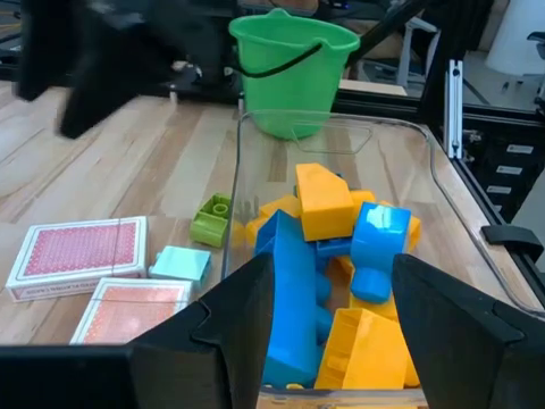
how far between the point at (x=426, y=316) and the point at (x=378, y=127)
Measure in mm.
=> 535 millimeters
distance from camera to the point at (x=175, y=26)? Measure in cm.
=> 18.8 centimeters
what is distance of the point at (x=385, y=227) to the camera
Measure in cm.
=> 22.8 centimeters
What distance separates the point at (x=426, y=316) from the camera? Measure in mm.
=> 80 millimeters
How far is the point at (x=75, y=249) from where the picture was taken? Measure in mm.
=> 304 millimeters
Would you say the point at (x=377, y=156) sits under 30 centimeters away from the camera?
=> nope
